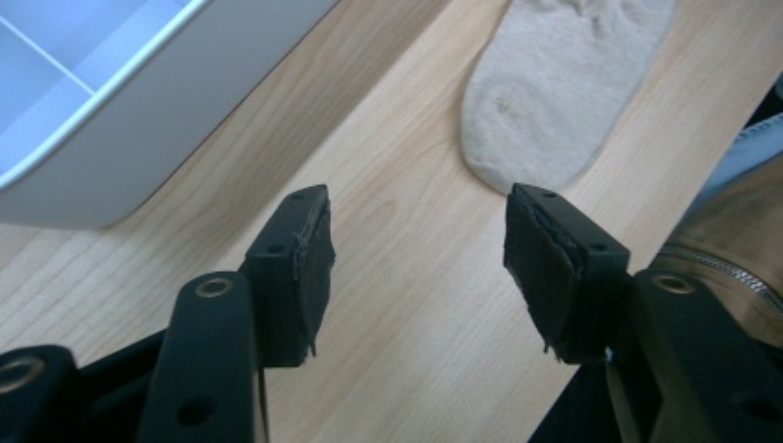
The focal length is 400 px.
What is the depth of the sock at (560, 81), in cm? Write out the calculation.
Real span ≈ 8.0 cm
Edge pixels: (491, 43), (618, 114)
Span in pixels = √((618 − 491)² + (114 − 43)²) = 145 px
Distance = focal length × real span / span in pixels = 400 × 8.0 / 145 = 22.1 cm
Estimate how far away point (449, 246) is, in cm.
20.5
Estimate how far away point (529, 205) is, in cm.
9.9
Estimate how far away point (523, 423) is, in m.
0.197
